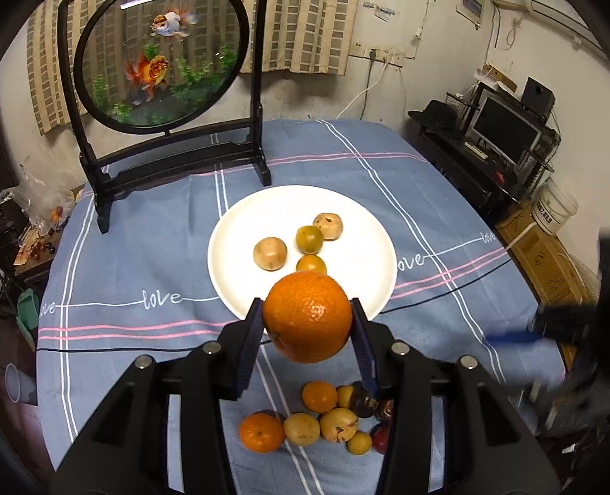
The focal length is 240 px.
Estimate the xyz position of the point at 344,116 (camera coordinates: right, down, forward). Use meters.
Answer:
(0.202, -0.671, 1.071)

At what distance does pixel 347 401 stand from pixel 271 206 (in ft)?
0.969

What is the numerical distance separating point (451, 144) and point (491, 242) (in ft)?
2.561

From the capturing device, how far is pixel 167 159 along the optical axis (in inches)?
14.71

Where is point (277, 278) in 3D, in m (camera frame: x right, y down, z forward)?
(-0.037, 0.041, 0.310)

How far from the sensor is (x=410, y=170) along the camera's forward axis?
0.501 m

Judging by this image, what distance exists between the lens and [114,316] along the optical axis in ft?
0.778

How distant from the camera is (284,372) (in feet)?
0.787

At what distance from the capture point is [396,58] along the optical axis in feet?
2.861

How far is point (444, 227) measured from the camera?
0.402m

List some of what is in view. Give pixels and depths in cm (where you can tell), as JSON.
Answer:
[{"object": "black stand", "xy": [256, 136], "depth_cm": 41.4}, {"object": "white plate", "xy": [236, 276], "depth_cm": 29.7}, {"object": "white bucket", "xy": [556, 206]}, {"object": "blue striped cloth", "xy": [131, 268], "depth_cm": 28.7}, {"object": "monitor", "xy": [502, 129]}]

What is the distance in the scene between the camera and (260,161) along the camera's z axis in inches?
16.81

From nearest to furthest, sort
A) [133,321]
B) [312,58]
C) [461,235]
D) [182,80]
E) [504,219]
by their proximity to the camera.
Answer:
[133,321], [182,80], [461,235], [312,58], [504,219]

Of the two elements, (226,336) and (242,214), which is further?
(242,214)

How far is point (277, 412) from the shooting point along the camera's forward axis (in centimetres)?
21.0

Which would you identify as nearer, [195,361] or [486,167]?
[195,361]

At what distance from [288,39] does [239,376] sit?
105.4 centimetres

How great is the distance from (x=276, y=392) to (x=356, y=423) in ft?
0.305
